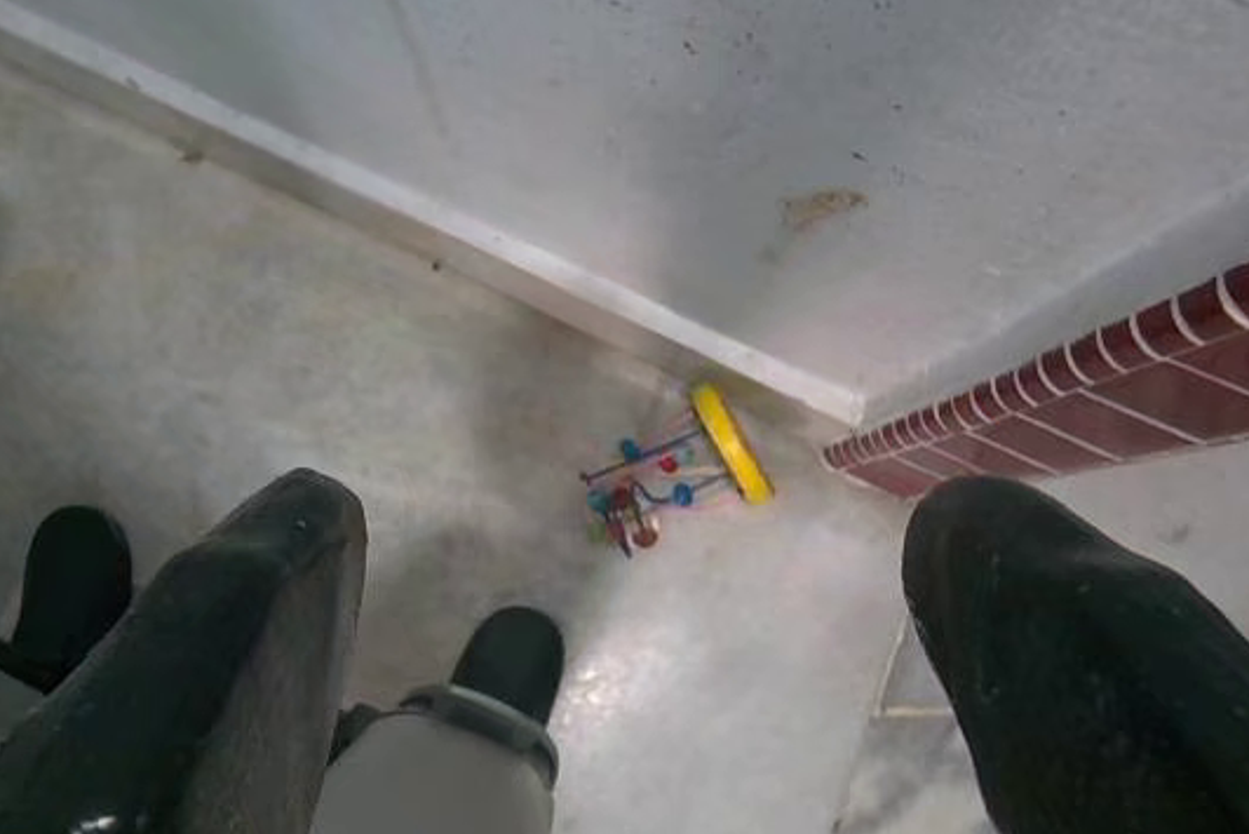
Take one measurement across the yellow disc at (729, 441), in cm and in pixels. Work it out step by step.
True span: about 8.2 cm
Endpoints: (697, 385), (764, 501)
Span in the image = sqrt((764 - 697)^2 + (501 - 385)^2) = 134 px
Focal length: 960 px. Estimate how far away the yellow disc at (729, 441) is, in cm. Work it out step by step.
Depth = focal length * true span / span in the image = 960 * 8.2 / 134 = 58.7 cm
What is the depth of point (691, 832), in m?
0.638
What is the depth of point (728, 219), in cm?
40.4
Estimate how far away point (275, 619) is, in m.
0.072
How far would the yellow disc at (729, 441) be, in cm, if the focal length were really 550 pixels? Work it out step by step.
Depth = focal length * true span / span in the image = 550 * 8.2 / 134 = 33.7 cm
